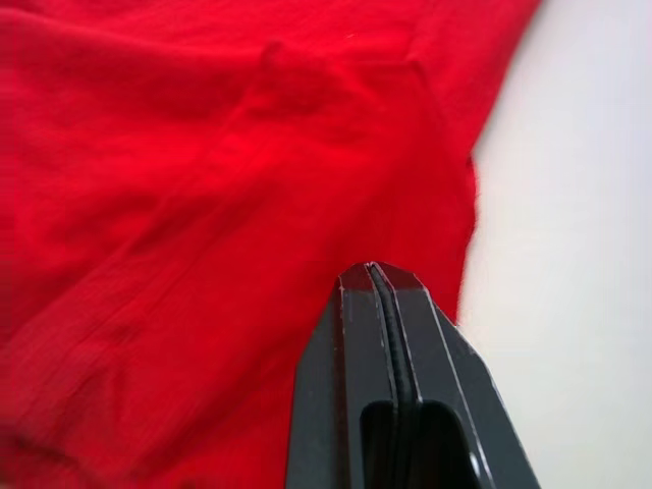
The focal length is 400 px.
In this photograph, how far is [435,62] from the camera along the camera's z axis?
13.6 centimetres

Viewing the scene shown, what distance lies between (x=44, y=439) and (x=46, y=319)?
0.027 metres

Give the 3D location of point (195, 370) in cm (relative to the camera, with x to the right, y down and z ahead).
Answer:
(-2.8, 2.7, 8.6)

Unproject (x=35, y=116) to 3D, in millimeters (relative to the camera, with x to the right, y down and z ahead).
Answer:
(-95, -41, 129)

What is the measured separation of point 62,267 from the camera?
102 mm

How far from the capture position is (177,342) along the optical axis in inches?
3.53

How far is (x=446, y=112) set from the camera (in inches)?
5.00

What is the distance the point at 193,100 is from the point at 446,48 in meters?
0.089

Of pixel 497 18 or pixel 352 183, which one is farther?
pixel 497 18

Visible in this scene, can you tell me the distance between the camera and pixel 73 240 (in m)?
0.106

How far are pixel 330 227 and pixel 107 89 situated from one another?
0.094 meters

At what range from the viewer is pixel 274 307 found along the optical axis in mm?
93

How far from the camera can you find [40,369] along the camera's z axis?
0.087 metres

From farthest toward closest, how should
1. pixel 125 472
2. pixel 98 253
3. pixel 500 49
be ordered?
pixel 500 49, pixel 98 253, pixel 125 472

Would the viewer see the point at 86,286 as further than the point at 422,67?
No

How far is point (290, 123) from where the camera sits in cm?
12.1

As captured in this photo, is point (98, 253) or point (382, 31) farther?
point (382, 31)

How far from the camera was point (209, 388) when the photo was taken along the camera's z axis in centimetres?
8.3

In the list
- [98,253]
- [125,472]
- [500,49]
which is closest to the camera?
[125,472]

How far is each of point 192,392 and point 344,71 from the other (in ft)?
0.342

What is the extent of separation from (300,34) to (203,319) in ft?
0.352

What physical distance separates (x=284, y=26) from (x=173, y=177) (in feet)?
0.245

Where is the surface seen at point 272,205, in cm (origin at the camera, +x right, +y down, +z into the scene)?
(-1.4, -1.0, 10.7)
